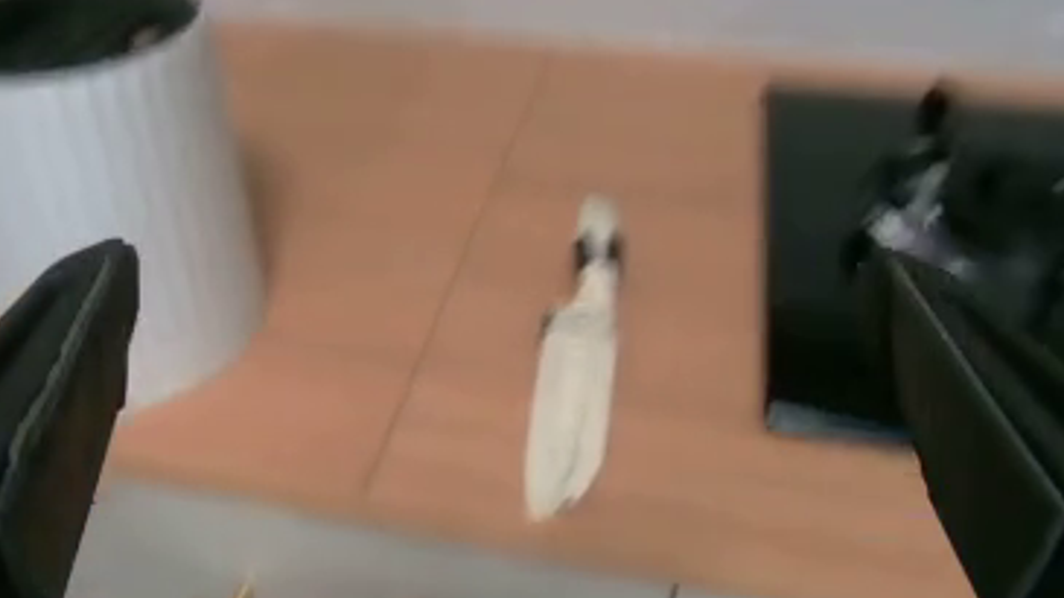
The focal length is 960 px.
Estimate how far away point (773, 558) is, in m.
0.436
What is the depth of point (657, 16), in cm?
87.9
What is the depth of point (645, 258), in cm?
61.0
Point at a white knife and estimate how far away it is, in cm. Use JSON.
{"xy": [569, 415], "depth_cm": 49.1}
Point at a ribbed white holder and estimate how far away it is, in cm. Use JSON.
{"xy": [118, 65], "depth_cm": 42.8}
